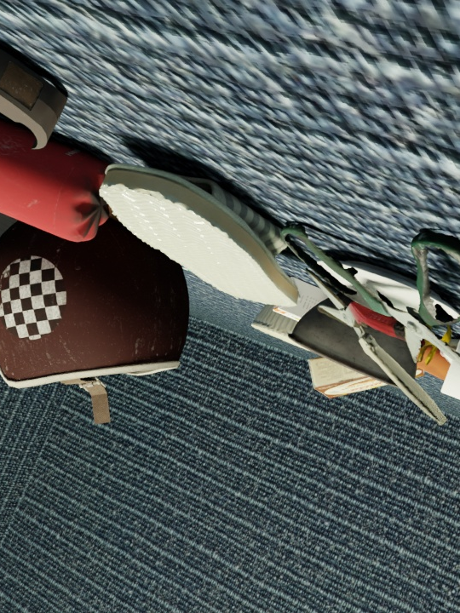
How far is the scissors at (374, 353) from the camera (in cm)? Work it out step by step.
Edges: (312, 272), (443, 423)
Actual span across the line of sight ≈ 18.1 cm
Apparent span = √((443 − 312)² + (423 − 272)²) = 200 px
Focal length ≈ 780 px
Distance = focal length × actual span ÷ apparent span = 780 × 18.1 ÷ 200 = 70.6 cm
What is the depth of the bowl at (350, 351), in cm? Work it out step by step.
Edges: (303, 315), (411, 375)
Actual span across the line of sight ≈ 13.2 cm
Apparent span = √((411 − 303)² + (375 − 315)²) = 124 px
Distance = focal length × actual span ÷ apparent span = 780 × 13.2 ÷ 124 = 83.0 cm
